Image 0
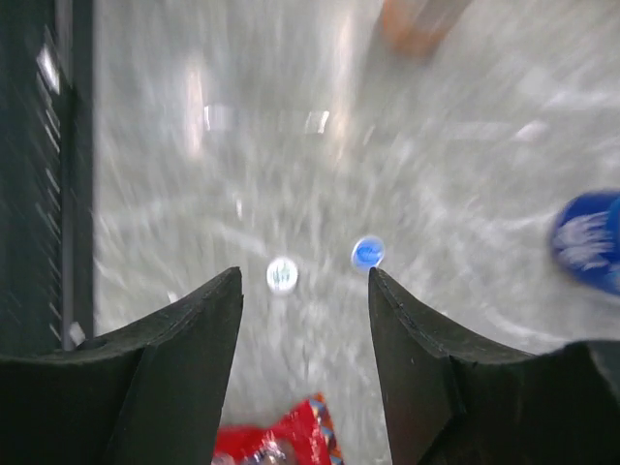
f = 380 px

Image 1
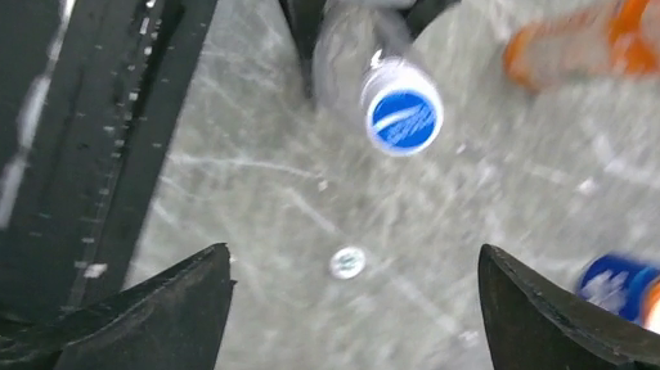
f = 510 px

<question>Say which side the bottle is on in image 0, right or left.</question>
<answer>Right.</answer>
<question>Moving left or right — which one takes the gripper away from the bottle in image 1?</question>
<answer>Left.</answer>
